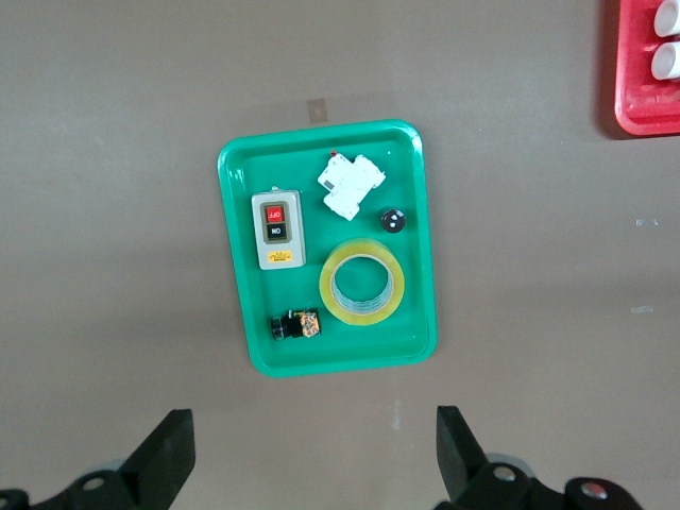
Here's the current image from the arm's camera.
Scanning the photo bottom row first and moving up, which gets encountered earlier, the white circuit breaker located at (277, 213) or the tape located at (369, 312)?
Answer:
the tape
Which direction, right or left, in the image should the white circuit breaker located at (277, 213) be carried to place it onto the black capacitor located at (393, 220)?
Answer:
right
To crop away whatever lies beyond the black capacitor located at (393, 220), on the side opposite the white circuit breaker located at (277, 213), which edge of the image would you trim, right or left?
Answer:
right
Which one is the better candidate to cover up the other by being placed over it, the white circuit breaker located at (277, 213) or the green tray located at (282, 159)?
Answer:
the green tray
